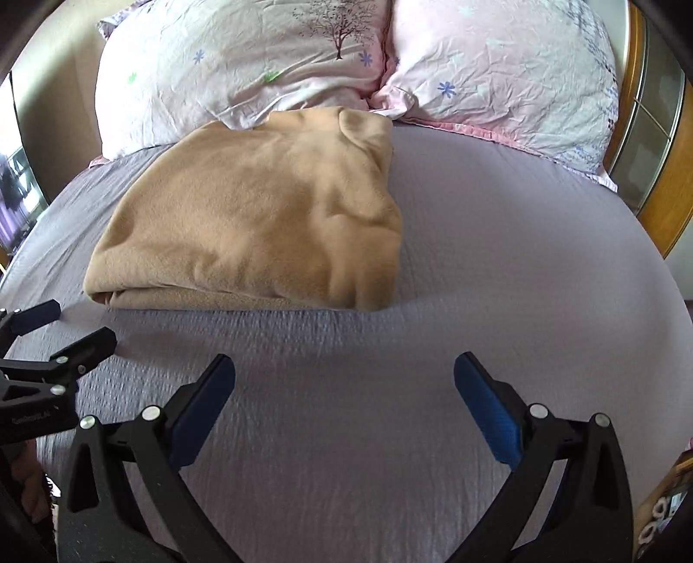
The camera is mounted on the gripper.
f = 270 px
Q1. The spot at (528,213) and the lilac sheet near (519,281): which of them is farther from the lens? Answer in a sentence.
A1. Of the spot at (528,213) and the lilac sheet near (519,281), the more remote from the camera is the spot at (528,213).

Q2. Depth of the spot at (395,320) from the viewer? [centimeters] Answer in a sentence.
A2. Along the camera's viewing axis, the spot at (395,320) is 16.1 cm out.

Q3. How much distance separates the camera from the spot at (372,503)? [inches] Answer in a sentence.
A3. In this image, the depth of the spot at (372,503) is roughly 3.7 in.

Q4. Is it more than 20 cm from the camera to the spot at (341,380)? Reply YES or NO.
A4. NO

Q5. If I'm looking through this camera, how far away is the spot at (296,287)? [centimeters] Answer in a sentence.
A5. From where the picture was taken, the spot at (296,287) is about 12.8 cm away.

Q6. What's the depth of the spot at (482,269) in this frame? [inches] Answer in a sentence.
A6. In camera coordinates, the spot at (482,269) has a depth of 7.5 in.

